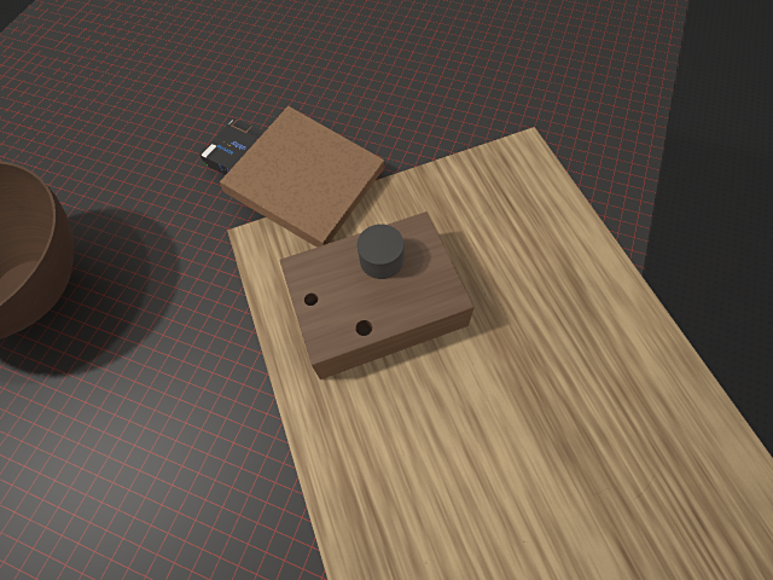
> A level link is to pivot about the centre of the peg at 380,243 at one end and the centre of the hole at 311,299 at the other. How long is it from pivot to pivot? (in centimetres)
around 5.9 centimetres
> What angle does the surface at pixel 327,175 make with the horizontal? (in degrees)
around 10 degrees
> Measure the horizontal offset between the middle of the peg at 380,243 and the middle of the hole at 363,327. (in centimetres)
around 5.5 centimetres
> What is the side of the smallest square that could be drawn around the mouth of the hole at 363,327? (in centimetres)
around 1.2 centimetres
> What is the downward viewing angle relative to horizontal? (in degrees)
around 64 degrees
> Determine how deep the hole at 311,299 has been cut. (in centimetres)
around 1.2 centimetres
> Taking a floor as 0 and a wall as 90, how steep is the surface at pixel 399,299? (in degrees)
around 0 degrees
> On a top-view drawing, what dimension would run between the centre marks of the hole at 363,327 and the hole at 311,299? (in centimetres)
around 4.4 centimetres
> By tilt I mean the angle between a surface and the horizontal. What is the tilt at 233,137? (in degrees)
around 0 degrees
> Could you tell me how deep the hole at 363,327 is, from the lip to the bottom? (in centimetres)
around 1.4 centimetres
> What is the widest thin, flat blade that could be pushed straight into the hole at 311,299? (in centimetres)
around 1.0 centimetres
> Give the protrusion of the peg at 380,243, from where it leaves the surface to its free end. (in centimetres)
around 2.2 centimetres
